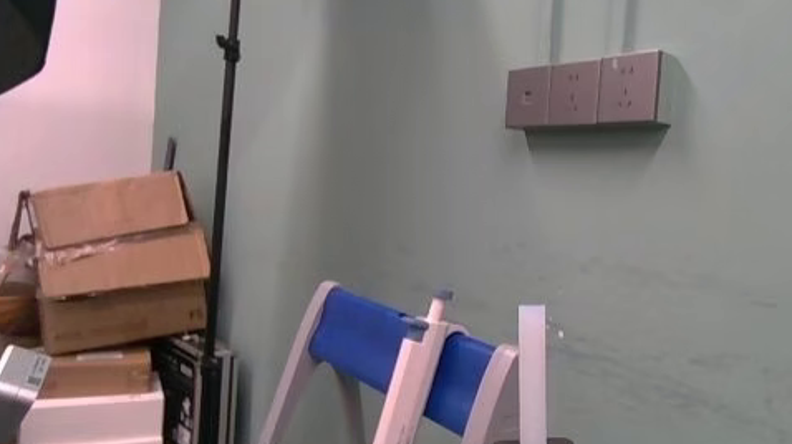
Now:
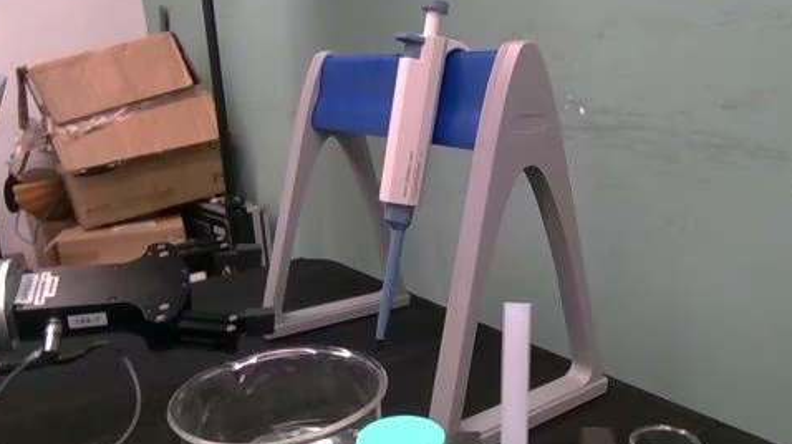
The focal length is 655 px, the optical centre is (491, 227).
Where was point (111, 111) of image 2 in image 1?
[103, 241]
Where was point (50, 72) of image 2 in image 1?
[52, 198]
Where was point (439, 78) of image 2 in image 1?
[437, 359]
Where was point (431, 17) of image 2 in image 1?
[437, 303]
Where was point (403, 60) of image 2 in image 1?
[406, 342]
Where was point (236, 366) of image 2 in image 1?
out of view
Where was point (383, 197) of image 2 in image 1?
out of view
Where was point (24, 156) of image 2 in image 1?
[4, 275]
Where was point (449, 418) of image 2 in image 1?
out of view
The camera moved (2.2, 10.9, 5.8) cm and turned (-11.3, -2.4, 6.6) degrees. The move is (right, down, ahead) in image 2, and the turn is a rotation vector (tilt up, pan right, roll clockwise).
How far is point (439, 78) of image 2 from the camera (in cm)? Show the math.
Match in image 1: (437, 359)
Lens distortion: small
Without the rotation = (437, 359) rotated by (11.3, 2.4, -6.6) degrees = (473, 232)
Shift in y = 232 - 78 = 154 px
Pixels from centre = 232 - 227 = 5 px
Depth = (focal length * move down - pixels from centre * move ahead) / shift = (655 * 10.9 - 5 * 5.8) / 154 = (7139.5 - 29) / 154 = 7110.5 / 154 = 46.2 cm
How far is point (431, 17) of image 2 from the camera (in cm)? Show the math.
Match in image 1: (437, 303)
Lens distortion: small
Without the rotation = (437, 303) rotated by (11.3, 2.4, -6.6) degrees = (466, 178)
Shift in y = 178 - 17 = 161 px
Pixels from centre = 178 - 227 = -49 px
Depth = (focal length * move down - pixels from centre * move ahead) / shift = (655 * 10.9 - (-49) * 5.8) / 161 = (7139.5 - (-284.2)) / 161 = 7423.7 / 161 = 46.1 cm
